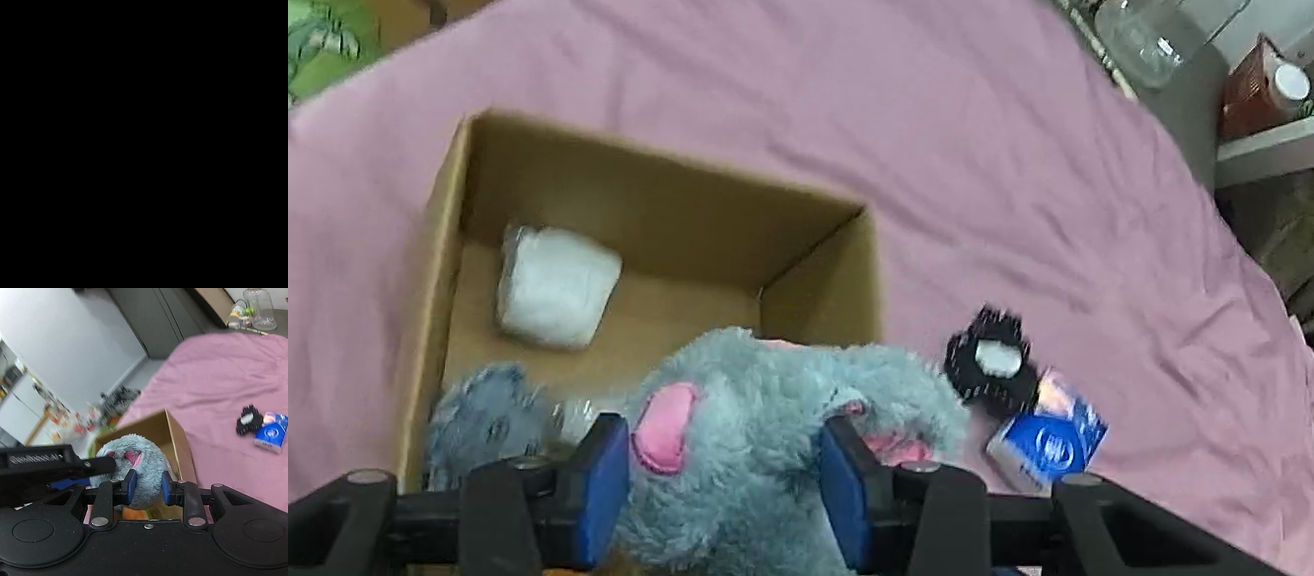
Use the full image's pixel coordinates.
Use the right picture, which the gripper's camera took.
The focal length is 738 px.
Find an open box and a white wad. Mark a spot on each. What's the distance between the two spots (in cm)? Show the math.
Open box: at (839, 282), depth ≈ 28.2 cm
White wad: at (557, 286), depth ≈ 27.3 cm
Difference across the image ≈ 10.7 cm
Depth difference = 28.2 − 27.3 = 0.9 cm
Distance = √(difference across the image² + depth difference²) = √(10.7² + 0.9²) = 10.7 cm
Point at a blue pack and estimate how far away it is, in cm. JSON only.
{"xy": [1051, 444], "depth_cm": 34.6}
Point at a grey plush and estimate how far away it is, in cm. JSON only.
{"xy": [774, 449], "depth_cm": 14.9}
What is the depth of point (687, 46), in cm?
39.5
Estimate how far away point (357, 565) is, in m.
0.070
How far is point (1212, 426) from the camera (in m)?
0.439
